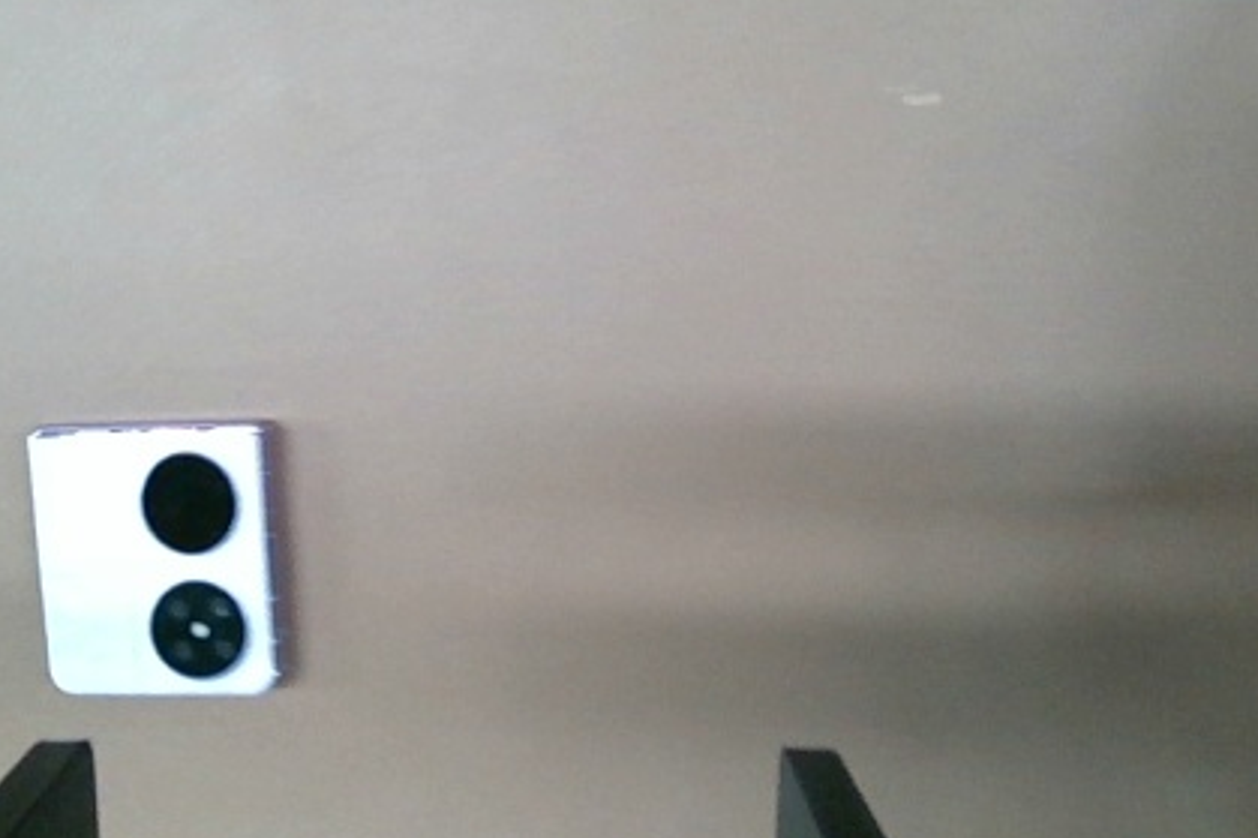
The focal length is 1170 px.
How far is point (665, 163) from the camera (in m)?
0.345
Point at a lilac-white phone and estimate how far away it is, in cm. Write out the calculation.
Location: (163, 554)
Opposite edges: (149, 423), (160, 694)
Apparent size = sqrt((160 - 149)^2 + (694 - 423)^2) = 271 px
Actual size ≈ 8.7 cm
Distance from the camera = focal length * actual size / apparent size = 1170 * 8.7 / 271 = 37.6 cm
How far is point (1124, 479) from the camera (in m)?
0.341
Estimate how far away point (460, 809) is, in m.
0.373
